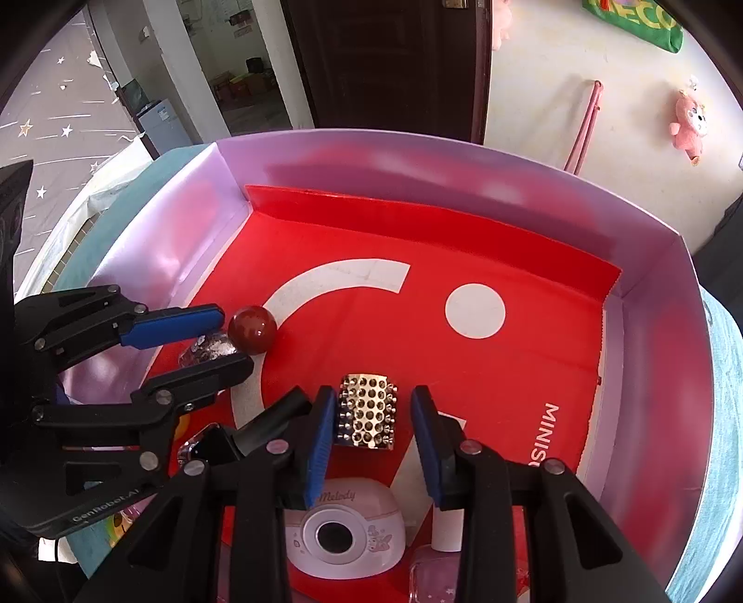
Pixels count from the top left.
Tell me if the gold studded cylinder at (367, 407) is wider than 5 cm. no
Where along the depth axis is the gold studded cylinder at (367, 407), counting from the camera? 110 mm
